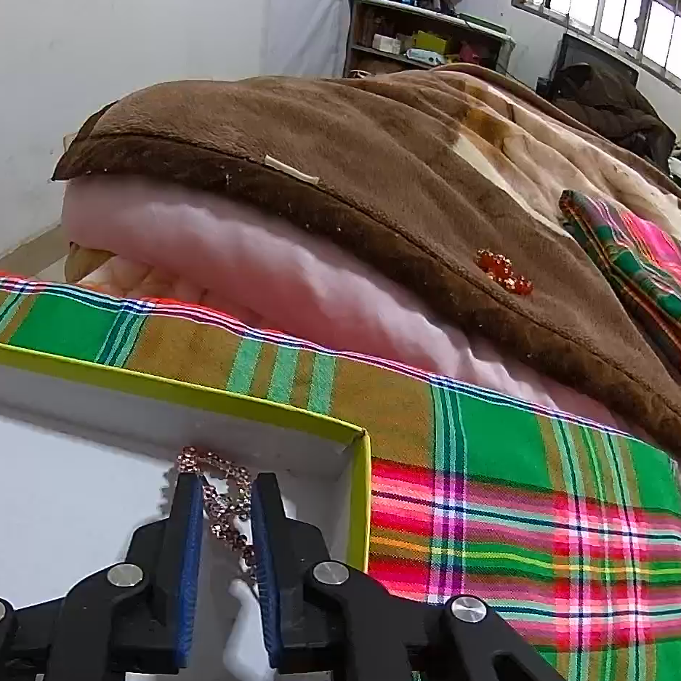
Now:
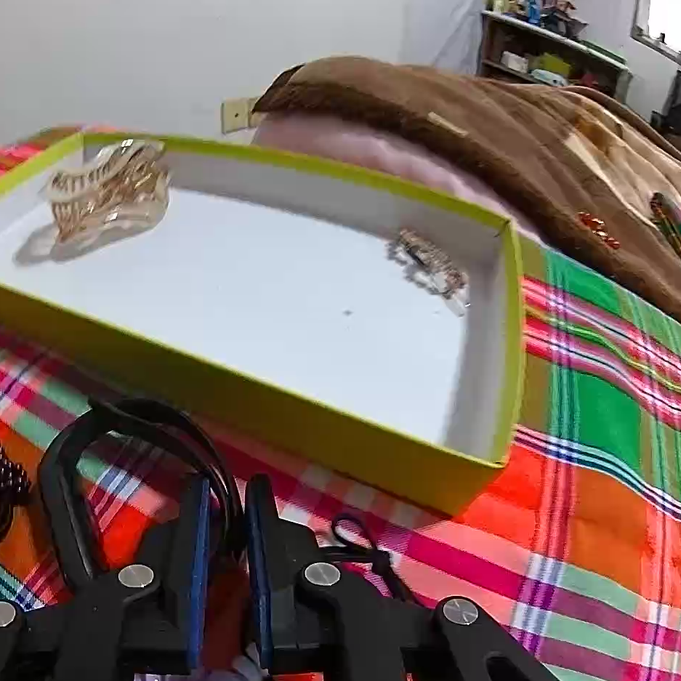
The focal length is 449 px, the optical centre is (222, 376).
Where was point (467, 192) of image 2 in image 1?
[321, 272]
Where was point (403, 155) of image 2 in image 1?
[231, 227]
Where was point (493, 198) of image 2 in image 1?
[359, 274]
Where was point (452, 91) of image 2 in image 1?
[303, 111]
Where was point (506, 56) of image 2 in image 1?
[377, 38]
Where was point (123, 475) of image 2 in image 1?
out of view
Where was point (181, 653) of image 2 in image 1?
on the gripper
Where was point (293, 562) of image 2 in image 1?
on the gripper
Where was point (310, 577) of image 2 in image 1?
on the gripper
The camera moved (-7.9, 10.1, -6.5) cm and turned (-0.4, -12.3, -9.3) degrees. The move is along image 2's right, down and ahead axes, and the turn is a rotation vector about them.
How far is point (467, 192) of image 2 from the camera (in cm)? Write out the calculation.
Match in image 1: (321, 272)
Lens distortion: too large to triangulate
Depth by eye ≈ 31.0 cm
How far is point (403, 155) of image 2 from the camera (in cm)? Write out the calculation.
Match in image 1: (231, 227)
Lens distortion: too large to triangulate
Depth by eye ≈ 33.3 cm
